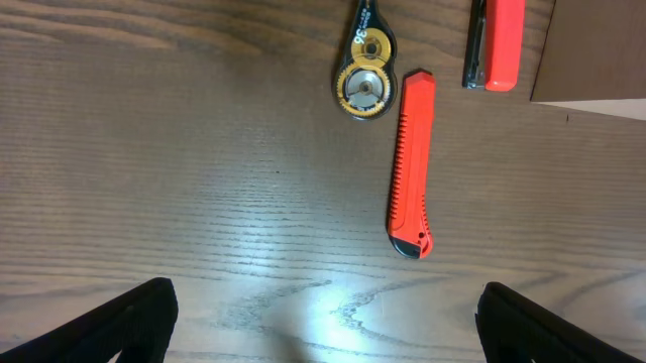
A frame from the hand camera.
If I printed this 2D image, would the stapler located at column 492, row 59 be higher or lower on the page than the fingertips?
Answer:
higher
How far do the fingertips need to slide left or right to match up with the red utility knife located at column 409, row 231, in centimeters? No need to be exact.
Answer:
7 centimeters to the right
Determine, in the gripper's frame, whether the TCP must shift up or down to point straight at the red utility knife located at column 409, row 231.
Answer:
down
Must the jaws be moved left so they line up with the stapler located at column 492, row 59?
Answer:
no
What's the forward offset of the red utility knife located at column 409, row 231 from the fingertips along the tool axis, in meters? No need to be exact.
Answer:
0.15 meters
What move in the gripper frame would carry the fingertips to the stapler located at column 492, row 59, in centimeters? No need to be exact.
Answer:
11 centimeters to the right, 5 centimeters up and 16 centimeters forward
